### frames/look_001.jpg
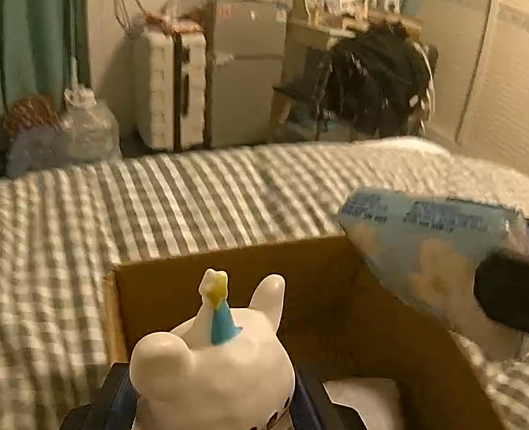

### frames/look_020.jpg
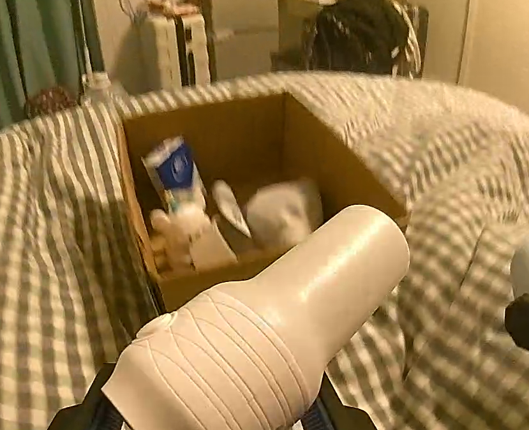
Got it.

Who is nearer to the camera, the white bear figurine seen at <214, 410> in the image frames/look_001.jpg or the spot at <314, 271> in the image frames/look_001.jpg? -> the white bear figurine seen at <214, 410> in the image frames/look_001.jpg
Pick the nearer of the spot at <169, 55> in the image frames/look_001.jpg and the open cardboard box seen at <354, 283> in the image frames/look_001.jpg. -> the open cardboard box seen at <354, 283> in the image frames/look_001.jpg
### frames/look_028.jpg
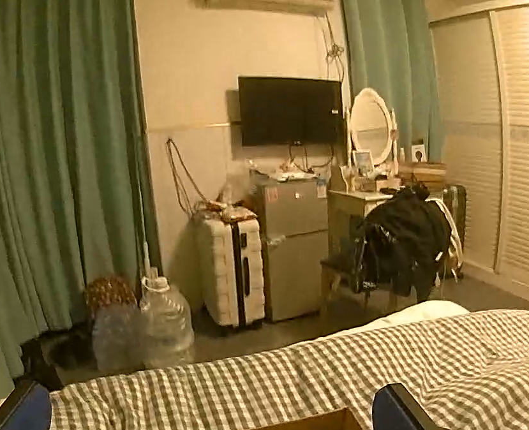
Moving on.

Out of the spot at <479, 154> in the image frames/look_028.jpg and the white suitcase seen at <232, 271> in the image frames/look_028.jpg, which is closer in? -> the white suitcase seen at <232, 271> in the image frames/look_028.jpg
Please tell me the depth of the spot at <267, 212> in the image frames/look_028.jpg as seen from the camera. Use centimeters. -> 214.5 centimetres
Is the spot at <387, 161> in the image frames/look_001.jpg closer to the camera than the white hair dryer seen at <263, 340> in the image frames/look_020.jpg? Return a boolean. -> false
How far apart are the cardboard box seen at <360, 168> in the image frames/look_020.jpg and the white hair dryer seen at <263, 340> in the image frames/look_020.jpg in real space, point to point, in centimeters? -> 25.9 centimetres
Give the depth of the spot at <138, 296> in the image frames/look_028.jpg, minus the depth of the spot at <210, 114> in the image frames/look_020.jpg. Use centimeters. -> 194.0 centimetres
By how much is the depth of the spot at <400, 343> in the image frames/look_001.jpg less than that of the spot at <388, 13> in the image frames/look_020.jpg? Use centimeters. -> 117.0 centimetres
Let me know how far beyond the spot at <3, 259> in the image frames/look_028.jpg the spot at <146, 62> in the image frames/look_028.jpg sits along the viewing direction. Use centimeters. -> 33.2 centimetres
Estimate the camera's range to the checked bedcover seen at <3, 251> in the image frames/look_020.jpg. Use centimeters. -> 26.8 centimetres
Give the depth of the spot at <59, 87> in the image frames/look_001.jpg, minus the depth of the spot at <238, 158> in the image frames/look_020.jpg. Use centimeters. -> 143.3 centimetres
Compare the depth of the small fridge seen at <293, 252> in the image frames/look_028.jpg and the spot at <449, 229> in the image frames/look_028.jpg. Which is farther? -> the small fridge seen at <293, 252> in the image frames/look_028.jpg
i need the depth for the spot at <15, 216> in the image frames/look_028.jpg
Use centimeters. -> 194.4 centimetres
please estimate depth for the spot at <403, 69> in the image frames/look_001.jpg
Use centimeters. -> 132.2 centimetres
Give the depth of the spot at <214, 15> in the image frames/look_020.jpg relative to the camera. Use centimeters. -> 186.5 centimetres
